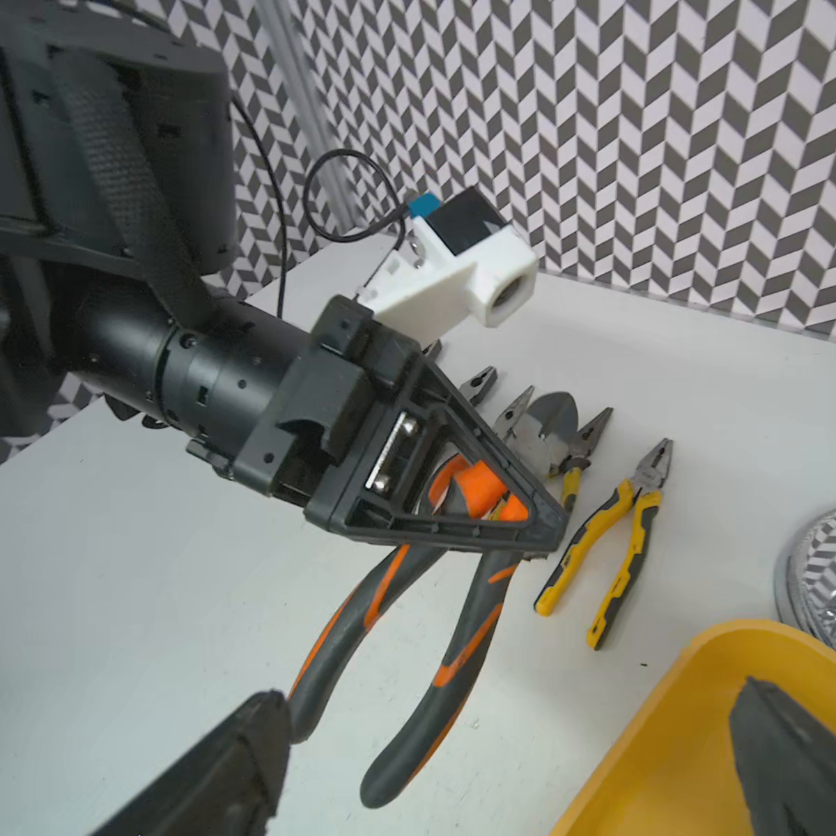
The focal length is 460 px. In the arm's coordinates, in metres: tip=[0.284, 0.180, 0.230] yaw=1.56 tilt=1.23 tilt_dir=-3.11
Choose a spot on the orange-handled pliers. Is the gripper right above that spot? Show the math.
Orange-handled pliers: at (466, 637)
Spot straight below the gripper: (530, 834)
Error right in the picture ≈ -0.012 m
Error up in the picture ≈ 0.036 m
Picture right, in the arm's axes = (cos(yaw), sin(yaw)) = (cos(1.56), sin(1.56)) = (0.011, 1.000)
Picture up, in the arm's axes = (-sin(yaw), cos(yaw)) = (-1.000, 0.011)
Move = error right × picture right + error up × picture up = -0.012 × (0.011, 1.000) + 0.036 × (-1.000, 0.011) = (-0.036, -0.012) m
New position = tip + move = (0.284, 0.180) + (-0.036, -0.012) = (0.248, 0.168) m
Length of the move = √((-0.036)² + (-0.012)²) = 0.038 m
Lined up (within 0.02 m)? 0.038 ≥ 0.02, so no
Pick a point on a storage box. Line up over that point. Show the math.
Storage box: at (660, 724)
Spot straight below the gripper: (530, 834)
Error right in the picture ≈ 0.073 m
Error up in the picture ≈ 0.040 m
Picture right, in the arm's axes = (cos(yaw), sin(yaw)) = (cos(1.56), sin(1.56)) = (0.011, 1.000)
Picture up, in the arm's axes = (-sin(yaw), cos(yaw)) = (-1.000, 0.011)
Move = error right × picture right + error up × picture up = 0.073 × (0.011, 1.000) + 0.040 × (-1.000, 0.011) = (-0.039, 0.073) m
New position = tip + move = (0.284, 0.180) + (-0.039, 0.073) = (0.245, 0.253) m
Length of the move = √((-0.039)² + 0.073²) = 0.083 m
Lined up before moving (within 0.02 m)? 0.083 ≥ 0.02, so no
